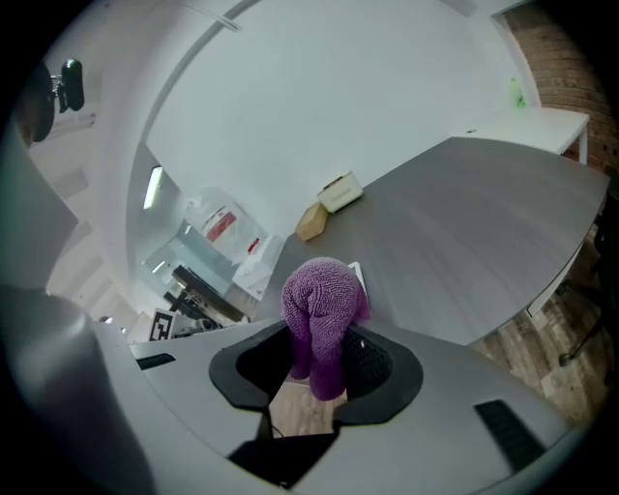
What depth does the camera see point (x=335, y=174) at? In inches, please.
29.7
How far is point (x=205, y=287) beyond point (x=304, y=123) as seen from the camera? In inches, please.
44.4
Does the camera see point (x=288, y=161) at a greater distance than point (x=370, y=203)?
Yes
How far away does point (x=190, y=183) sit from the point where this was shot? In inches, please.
31.9
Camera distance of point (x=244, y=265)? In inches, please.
32.3
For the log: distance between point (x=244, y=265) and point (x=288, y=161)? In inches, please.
25.7
